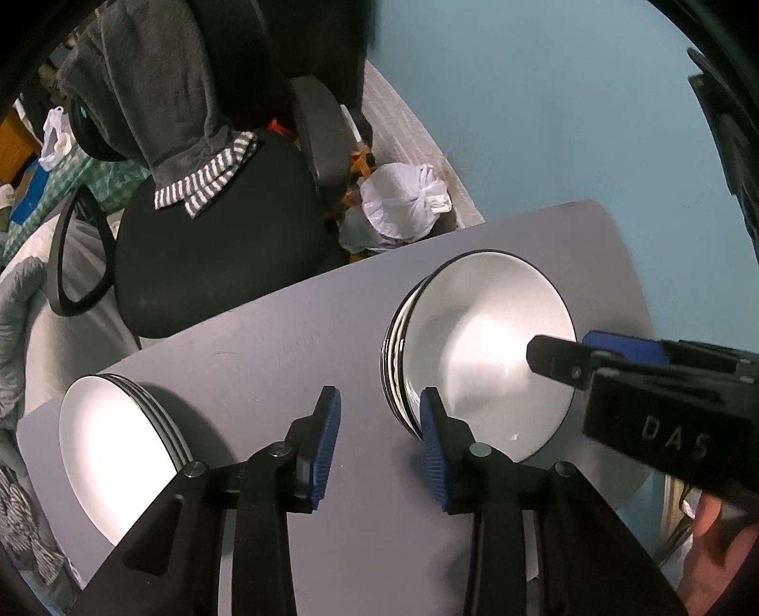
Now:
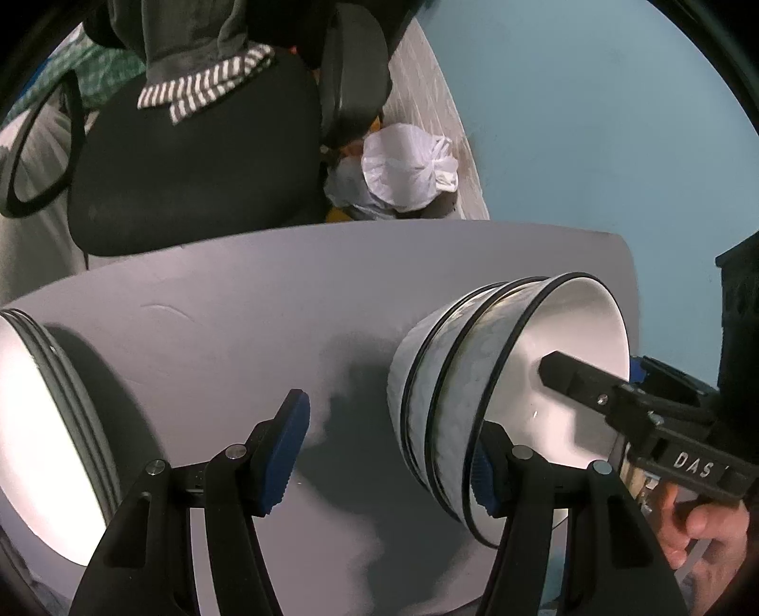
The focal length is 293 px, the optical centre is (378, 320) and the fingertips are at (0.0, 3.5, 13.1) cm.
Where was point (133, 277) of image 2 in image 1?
[197, 338]
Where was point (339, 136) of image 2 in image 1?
[328, 198]
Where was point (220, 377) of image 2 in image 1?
[272, 397]
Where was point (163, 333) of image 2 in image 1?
[226, 373]
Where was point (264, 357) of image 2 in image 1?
[300, 377]
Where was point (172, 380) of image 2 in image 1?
[237, 406]
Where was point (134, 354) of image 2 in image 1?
[206, 393]
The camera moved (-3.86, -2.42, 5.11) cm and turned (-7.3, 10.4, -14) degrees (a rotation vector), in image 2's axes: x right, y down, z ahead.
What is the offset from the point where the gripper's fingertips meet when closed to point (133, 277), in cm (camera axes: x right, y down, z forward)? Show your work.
In image 1: (197, 338)
Lens distortion: too large to triangulate
Depth by eye ≈ 12.0 cm
Right of the camera ≈ -13.8 cm
Down from the camera ≈ -2.4 cm
From the fingertips = (right, down, depth) − fingertips = (-13.8, -2.4, 12.0) − (0.0, 3.5, 13.1) = (-13.8, -5.9, -1.1) cm
Between the fingers? no
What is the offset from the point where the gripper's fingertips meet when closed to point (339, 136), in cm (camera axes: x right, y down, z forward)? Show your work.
In image 1: (328, 198)
Lens distortion: too large to triangulate
Depth by eye ≈ 25.9 cm
Right of the camera ≈ -4.0 cm
Down from the camera ≈ -19.1 cm
From the fingertips = (right, down, depth) − fingertips = (-4.0, -19.1, 25.9) − (0.0, 3.5, 13.1) = (-4.0, -22.6, 12.8) cm
Between the fingers? no
